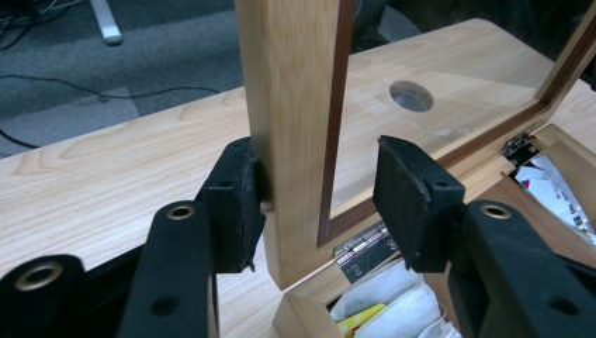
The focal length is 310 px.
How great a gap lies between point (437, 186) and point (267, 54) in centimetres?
5.2

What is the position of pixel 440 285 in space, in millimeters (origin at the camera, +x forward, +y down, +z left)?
(159, 61, -75)

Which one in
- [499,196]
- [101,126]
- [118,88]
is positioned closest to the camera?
[499,196]

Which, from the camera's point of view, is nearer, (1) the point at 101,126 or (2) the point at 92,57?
(1) the point at 101,126

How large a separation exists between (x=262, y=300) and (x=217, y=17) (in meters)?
1.65

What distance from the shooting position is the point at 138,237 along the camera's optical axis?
20.5cm

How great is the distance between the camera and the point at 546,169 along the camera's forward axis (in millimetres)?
214

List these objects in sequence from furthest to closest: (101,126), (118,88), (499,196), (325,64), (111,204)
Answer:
(118,88), (101,126), (111,204), (499,196), (325,64)

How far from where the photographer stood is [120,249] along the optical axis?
19.9 cm

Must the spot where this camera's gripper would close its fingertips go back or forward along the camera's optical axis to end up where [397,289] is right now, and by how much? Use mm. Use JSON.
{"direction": "forward", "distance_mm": 51}

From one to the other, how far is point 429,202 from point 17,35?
1.77 metres

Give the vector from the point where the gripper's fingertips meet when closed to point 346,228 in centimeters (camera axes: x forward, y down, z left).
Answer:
(1.1, 2.8, -1.4)

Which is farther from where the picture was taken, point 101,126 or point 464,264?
point 101,126

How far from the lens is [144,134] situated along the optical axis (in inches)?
10.02

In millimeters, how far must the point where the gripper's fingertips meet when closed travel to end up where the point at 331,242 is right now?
37

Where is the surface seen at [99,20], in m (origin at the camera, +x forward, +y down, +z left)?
(1.346, -0.662, 0.886)

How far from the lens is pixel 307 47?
2.67 inches

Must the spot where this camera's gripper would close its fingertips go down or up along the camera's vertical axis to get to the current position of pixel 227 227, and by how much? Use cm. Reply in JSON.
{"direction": "down", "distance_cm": 2.0}

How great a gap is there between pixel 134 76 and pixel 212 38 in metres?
0.42

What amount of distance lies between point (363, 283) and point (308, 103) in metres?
0.11

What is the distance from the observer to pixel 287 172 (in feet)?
0.28

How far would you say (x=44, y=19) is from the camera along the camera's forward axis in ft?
4.40

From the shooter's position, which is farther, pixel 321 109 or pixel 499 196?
pixel 499 196

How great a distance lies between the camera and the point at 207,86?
125.2 centimetres

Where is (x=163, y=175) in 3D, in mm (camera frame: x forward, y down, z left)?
(235, 5, 104)

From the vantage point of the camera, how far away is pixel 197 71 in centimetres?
129.4

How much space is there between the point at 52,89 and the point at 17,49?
28.4 centimetres
